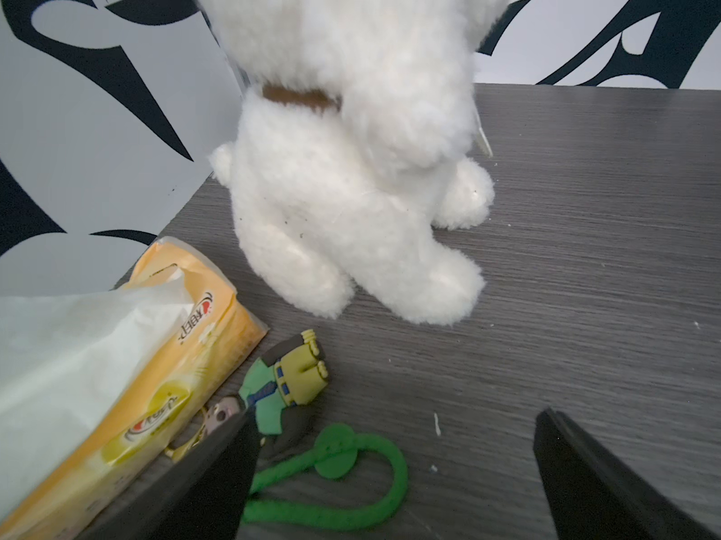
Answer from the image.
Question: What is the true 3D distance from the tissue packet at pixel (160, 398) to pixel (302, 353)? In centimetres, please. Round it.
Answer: 7

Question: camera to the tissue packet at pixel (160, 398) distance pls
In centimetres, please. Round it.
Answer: 16

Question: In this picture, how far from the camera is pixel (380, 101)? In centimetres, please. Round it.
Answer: 9

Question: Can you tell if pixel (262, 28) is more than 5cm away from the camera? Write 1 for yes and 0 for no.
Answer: 1

